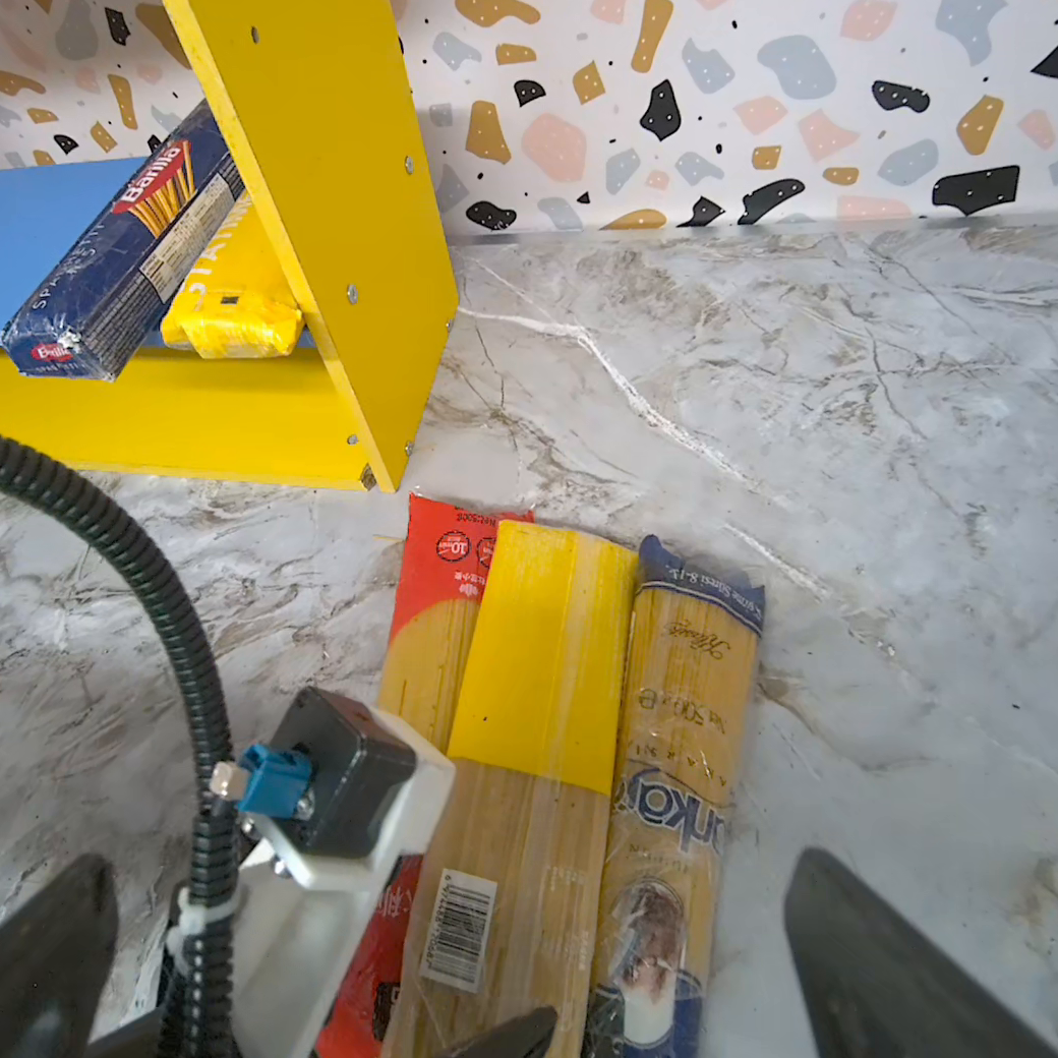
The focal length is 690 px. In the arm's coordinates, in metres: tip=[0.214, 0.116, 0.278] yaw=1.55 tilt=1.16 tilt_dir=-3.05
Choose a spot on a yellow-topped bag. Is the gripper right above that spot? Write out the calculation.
Yellow-topped bag: pixel (234, 313)
Spot straight below the gripper: (589, 1018)
Offset right in the picture ~ -0.136 m
Offset up in the picture ~ 0.273 m
Picture right, in the arm's axes = (cos(yaw), sin(yaw)) = (cos(1.55), sin(1.55)) = (0.021, 1.000)
Picture up, in the arm's axes = (-sin(yaw), cos(yaw)) = (-1.000, 0.021)
Move = offset right * picture right + offset up * picture up = -0.136 * (0.021, 1.000) + 0.273 * (-1.000, 0.021) = (-0.276, -0.130) m
Target = tip + move = (0.214, 0.116) + (-0.276, -0.130) = (-0.062, -0.014) m
Distance to move = sqrt((-0.276)**2 + (-0.130)**2) = 0.305 m
Lined up (within 0.02 m)? 0.305 >= 0.02, so no
